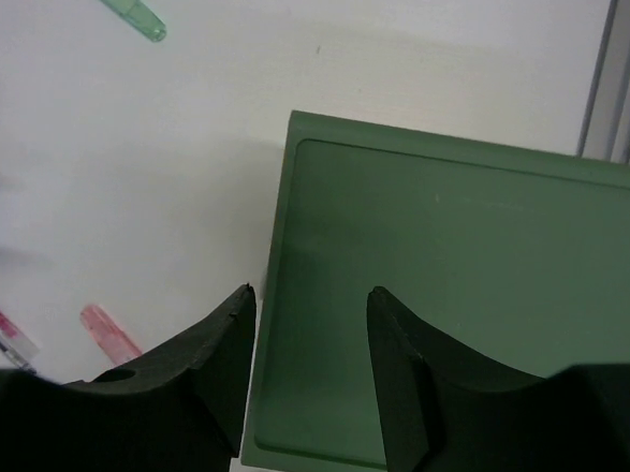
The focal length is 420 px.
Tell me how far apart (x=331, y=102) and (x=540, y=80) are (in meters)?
0.207

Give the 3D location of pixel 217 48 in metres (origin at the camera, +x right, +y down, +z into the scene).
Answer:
(-0.097, -0.186, 0.417)

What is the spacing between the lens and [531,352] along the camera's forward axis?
21.5 centimetres

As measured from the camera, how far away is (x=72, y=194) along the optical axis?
1.426ft

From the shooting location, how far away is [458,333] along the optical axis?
21.6 cm

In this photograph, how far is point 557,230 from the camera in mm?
210

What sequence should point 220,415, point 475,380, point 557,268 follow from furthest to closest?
point 557,268, point 220,415, point 475,380

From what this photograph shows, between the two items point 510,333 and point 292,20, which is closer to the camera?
point 510,333

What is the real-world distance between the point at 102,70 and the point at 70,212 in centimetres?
14.9

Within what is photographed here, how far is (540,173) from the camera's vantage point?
0.206m

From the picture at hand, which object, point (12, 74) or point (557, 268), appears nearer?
point (557, 268)

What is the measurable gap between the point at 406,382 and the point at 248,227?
1.172 feet

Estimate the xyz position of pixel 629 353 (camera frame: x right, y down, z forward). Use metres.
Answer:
(0.162, 0.061, 0.214)

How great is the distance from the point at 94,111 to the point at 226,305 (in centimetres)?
39.3

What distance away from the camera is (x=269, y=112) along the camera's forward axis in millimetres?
420

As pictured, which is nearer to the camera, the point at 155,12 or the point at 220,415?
the point at 220,415

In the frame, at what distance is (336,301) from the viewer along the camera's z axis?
215mm

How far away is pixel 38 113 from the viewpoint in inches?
16.86

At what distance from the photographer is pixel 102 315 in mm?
441

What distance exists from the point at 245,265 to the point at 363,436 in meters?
0.246

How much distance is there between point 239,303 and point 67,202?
394 mm

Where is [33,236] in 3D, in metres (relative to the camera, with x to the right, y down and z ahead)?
(-0.294, 0.001, 0.440)

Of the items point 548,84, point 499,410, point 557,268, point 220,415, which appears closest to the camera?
point 499,410
